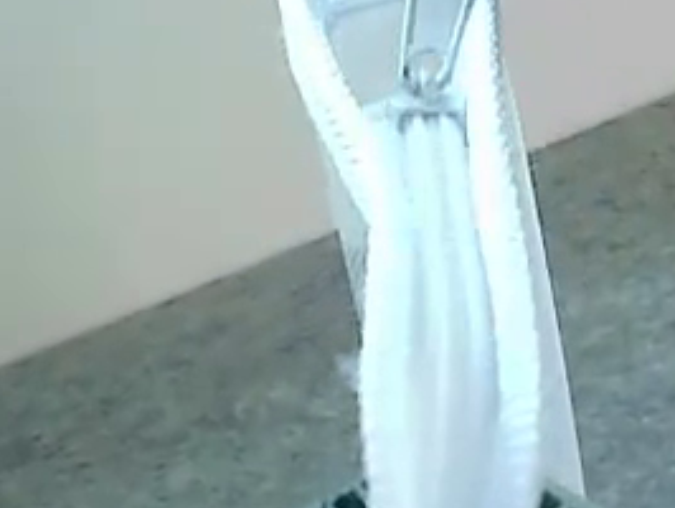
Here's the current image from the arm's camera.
[request] The pouch near (x=452, y=466) and the surface at (x=328, y=232): which of them is farther from the lens?
[reply] the surface at (x=328, y=232)
[request] How much more depth does the surface at (x=242, y=191) have than the surface at (x=569, y=306)?
[reply] about 7.6 centimetres
[request] Find the depth of the surface at (x=589, y=57).
[reply] about 53.4 centimetres
[request] What's the camera depth reading for the surface at (x=655, y=113)?
[reply] about 53.7 centimetres
[request] Between the surface at (x=209, y=453) and the surface at (x=211, y=273), which is at greater depth?
[reply] the surface at (x=211, y=273)
